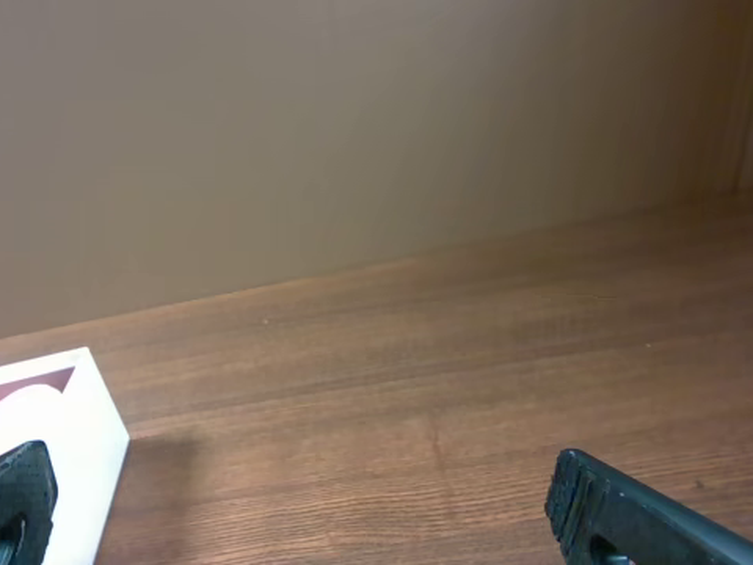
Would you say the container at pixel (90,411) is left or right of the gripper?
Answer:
left
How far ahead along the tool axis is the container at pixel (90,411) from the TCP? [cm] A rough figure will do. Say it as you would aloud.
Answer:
twenty-one centimetres
